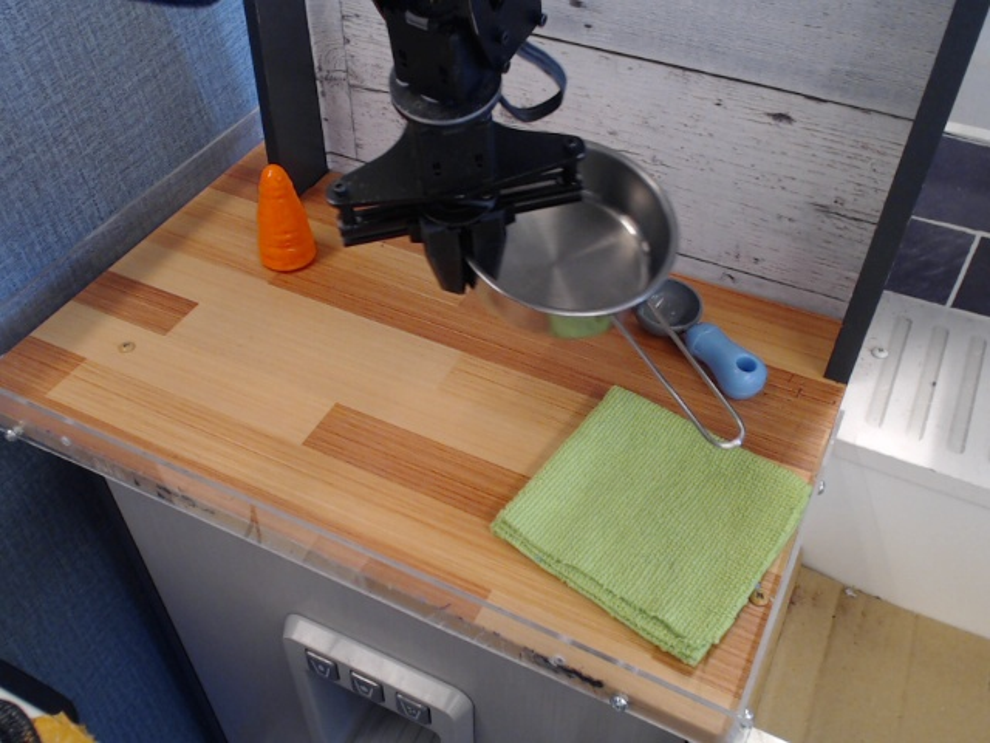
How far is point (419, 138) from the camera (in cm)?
33.9
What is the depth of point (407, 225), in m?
0.387
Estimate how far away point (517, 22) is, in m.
0.313
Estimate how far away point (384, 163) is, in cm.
37.4
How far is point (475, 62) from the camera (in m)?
0.316
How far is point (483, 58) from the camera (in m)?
0.308
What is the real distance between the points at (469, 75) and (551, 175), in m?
0.082
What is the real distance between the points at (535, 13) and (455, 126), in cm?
4.7
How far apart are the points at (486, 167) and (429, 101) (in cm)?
4.1
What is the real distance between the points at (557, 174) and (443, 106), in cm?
7.8
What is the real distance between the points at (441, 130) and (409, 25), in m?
0.044
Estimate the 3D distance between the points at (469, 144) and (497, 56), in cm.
4.2
